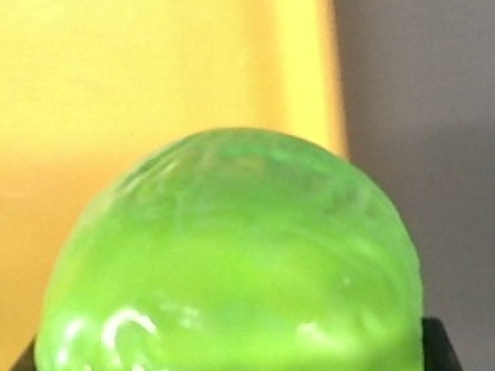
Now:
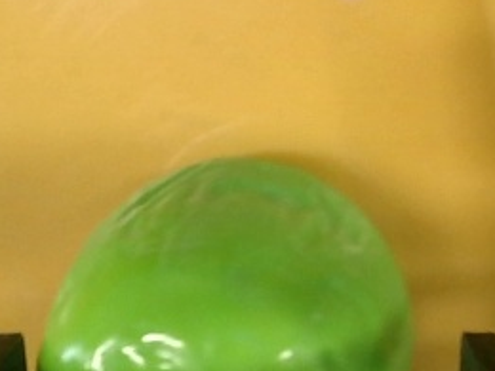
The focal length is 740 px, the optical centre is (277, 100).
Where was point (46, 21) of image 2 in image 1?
out of view
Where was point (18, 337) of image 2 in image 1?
on the gripper
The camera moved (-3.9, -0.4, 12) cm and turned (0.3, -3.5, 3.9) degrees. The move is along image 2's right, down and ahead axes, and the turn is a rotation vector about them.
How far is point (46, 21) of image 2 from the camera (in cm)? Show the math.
Same point in image 1: out of view, so can't triangulate
Depth by eye ≈ 18.4 cm
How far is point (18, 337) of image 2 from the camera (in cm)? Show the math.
Same point in image 1: it moves with the camera, so can't triangulate
Depth by eye ≈ 14.6 cm
